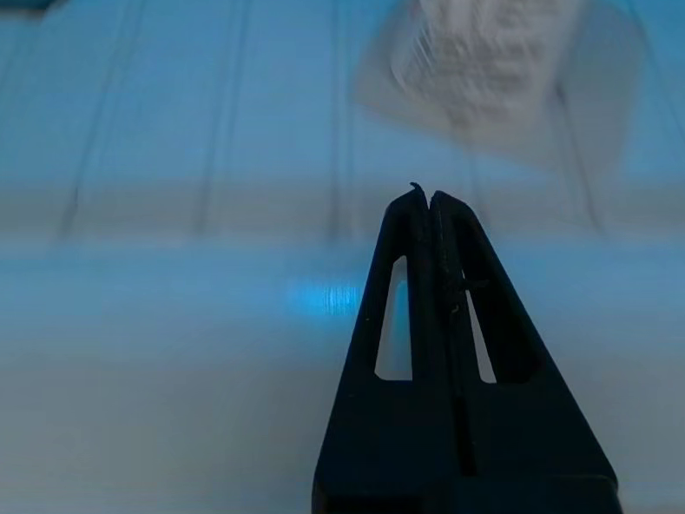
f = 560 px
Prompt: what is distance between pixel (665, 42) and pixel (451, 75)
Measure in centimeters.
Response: 7.2

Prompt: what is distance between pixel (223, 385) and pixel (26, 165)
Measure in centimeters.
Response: 7.8

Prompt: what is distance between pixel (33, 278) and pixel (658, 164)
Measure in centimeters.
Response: 15.6

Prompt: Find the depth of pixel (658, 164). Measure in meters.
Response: 0.143

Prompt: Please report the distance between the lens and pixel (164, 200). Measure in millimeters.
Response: 139

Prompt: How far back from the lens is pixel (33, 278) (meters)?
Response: 0.130

